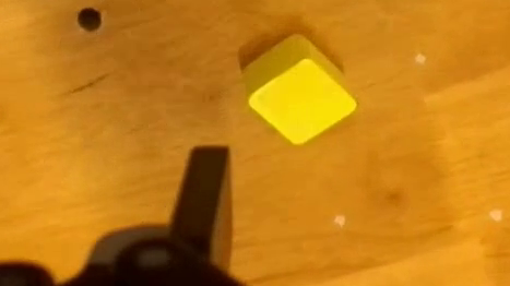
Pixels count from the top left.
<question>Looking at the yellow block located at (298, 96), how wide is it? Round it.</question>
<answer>3 centimetres.</answer>
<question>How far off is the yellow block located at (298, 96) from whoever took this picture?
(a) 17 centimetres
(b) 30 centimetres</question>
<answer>b</answer>
